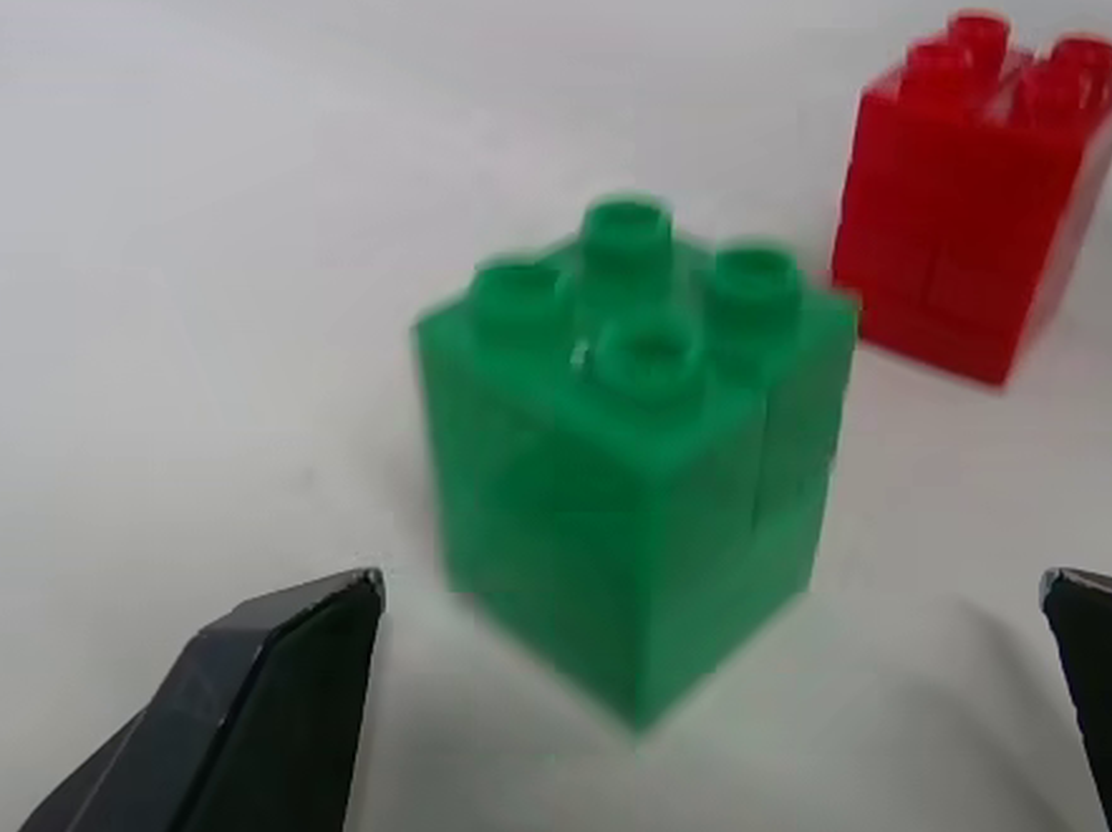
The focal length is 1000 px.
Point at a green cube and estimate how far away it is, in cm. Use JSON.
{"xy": [639, 462], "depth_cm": 8.5}
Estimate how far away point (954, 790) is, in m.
0.10
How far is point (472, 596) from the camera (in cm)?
12.0
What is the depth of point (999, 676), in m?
0.11
